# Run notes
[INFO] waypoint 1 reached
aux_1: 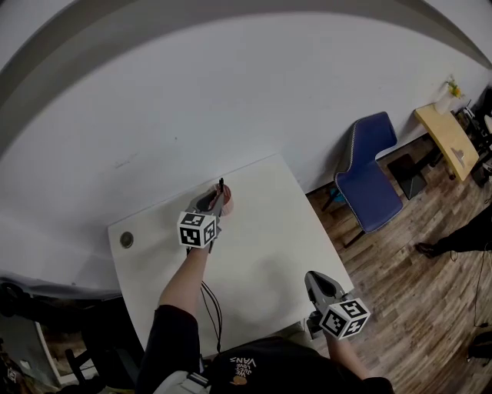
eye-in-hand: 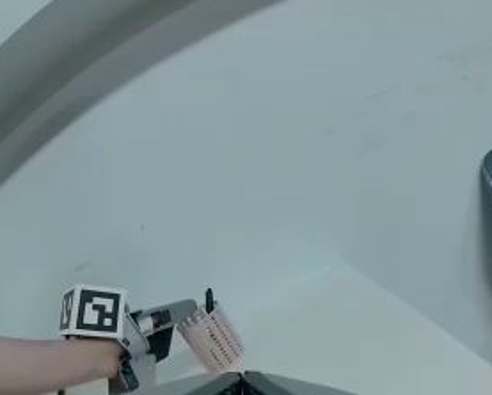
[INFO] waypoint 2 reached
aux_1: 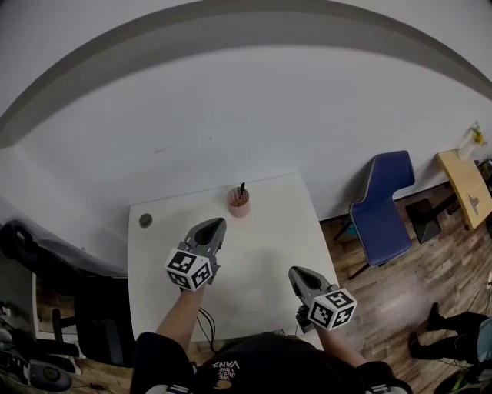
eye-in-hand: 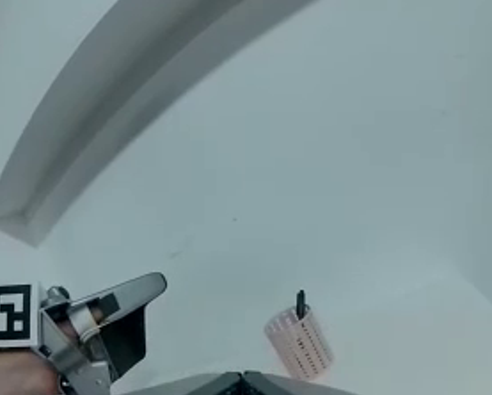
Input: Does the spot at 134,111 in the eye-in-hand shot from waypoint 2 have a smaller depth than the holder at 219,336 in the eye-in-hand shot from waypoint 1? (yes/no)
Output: no
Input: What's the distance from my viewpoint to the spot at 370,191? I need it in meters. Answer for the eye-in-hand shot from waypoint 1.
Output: 0.536m
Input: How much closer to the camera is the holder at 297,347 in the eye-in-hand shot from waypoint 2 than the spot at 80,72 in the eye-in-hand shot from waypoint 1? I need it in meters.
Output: 0.186m
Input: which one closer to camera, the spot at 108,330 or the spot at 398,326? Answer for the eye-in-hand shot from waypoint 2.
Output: the spot at 108,330
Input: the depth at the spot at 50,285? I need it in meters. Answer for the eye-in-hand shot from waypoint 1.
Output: 0.550m
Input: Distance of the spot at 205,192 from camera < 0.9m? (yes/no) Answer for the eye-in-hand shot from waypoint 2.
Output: yes
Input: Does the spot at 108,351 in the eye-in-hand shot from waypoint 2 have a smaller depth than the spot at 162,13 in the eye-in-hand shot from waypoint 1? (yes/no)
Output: yes
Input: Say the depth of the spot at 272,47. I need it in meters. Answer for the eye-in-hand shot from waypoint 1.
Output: 0.543m
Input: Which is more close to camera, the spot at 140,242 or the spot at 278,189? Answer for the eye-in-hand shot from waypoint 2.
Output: the spot at 278,189
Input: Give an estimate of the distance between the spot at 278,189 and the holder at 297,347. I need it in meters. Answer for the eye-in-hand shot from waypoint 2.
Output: 0.284m
